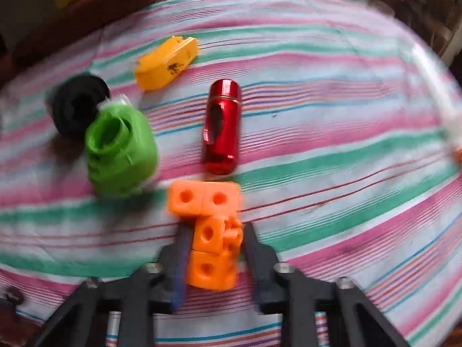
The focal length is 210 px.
Could you tell me whether the red canister at (222, 131) would fit into a gap 5 cm wide?
yes
